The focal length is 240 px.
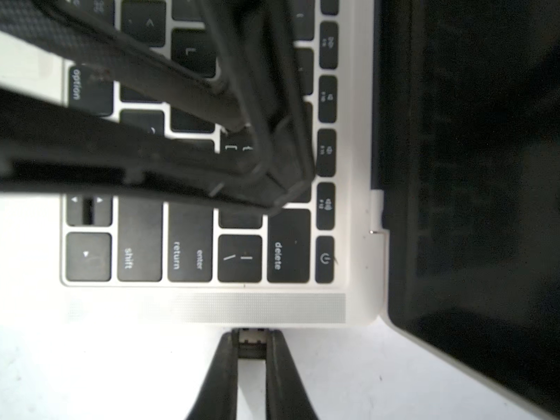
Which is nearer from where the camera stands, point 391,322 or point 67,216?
point 67,216

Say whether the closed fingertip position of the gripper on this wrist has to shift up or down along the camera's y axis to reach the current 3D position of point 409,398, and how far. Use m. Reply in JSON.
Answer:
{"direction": "down", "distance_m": 0.025}

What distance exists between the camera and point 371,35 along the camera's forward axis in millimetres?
94

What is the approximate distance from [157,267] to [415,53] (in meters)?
0.126

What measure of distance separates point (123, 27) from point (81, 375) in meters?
0.125

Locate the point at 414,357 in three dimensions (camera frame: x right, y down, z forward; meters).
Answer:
(0.057, 0.059, 0.109)

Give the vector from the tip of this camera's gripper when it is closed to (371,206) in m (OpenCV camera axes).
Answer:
(0.046, -0.052, 0.004)

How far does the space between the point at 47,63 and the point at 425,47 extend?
0.141 meters

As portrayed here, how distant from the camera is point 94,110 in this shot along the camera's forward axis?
7.9 cm

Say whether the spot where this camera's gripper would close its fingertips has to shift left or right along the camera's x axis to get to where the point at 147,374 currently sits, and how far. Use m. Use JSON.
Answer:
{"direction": "left", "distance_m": 0.043}

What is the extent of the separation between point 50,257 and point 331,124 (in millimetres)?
115

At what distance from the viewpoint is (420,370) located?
11.0 cm

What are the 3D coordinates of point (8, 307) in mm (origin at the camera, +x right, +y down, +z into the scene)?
(-100, 34, 75)

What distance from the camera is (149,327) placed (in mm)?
85

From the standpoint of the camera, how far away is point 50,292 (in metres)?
0.077

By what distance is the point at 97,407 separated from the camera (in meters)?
0.086

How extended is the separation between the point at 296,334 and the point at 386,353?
0.040m

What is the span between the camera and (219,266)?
89 mm

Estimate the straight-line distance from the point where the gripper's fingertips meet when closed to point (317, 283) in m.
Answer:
0.035

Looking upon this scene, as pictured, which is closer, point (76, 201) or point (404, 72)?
point (76, 201)

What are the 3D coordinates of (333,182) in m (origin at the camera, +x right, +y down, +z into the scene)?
(0.020, -0.010, 0.095)

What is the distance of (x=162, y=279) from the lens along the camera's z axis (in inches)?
3.36

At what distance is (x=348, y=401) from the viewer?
104mm

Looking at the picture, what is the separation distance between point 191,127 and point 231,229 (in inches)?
1.56
